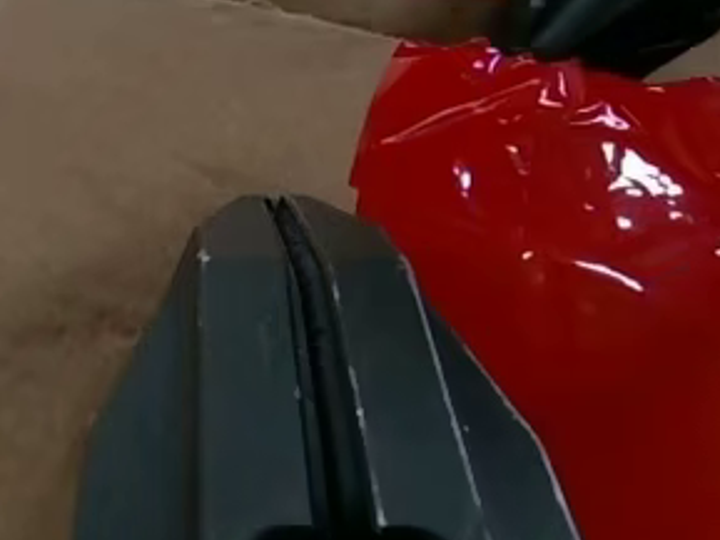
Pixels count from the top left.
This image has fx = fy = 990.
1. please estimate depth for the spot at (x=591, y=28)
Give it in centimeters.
~12.8 cm
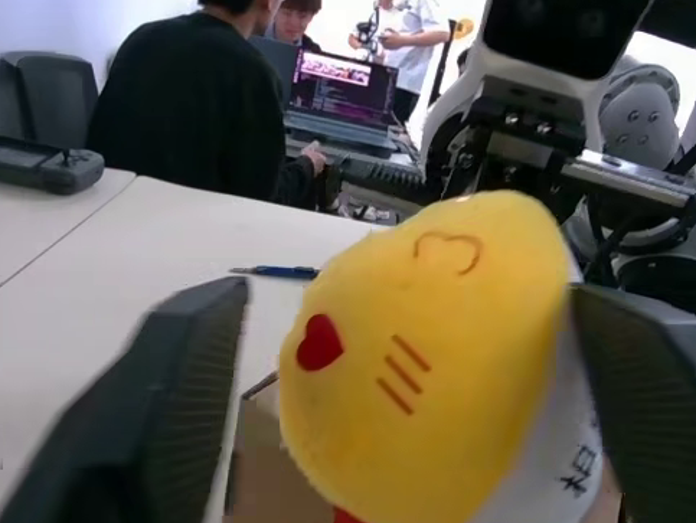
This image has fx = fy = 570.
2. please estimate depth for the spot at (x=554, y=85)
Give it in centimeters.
~17.6 cm
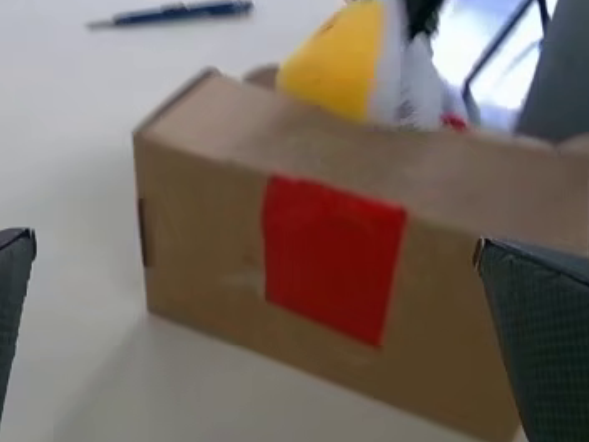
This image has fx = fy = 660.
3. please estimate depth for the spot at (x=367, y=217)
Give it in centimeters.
~19.5 cm
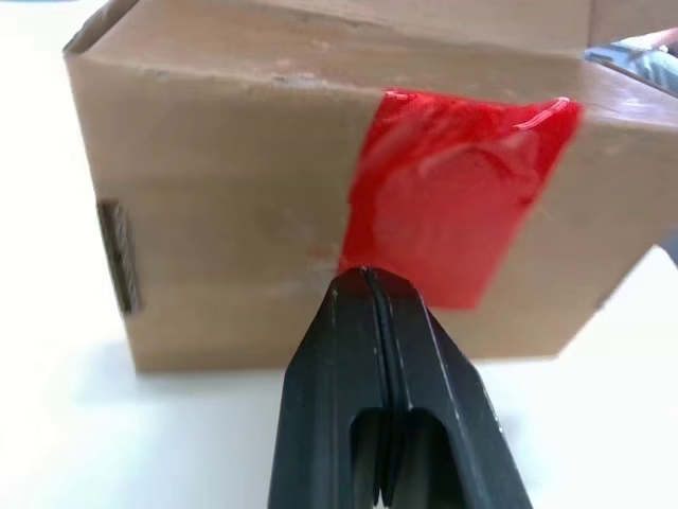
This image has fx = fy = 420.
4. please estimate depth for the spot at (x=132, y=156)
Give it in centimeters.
~7.3 cm
